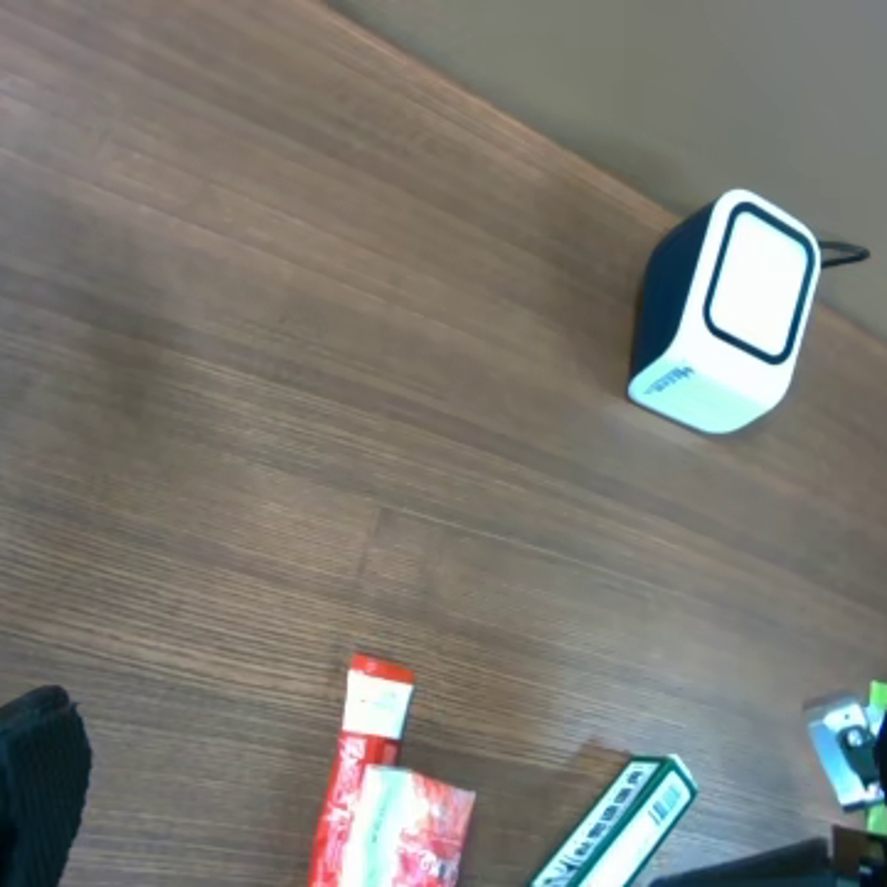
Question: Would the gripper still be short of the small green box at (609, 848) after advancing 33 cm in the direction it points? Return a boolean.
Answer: False

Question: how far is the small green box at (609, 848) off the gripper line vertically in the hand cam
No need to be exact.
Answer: 26 cm down

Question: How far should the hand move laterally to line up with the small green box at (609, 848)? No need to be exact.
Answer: 6 cm right

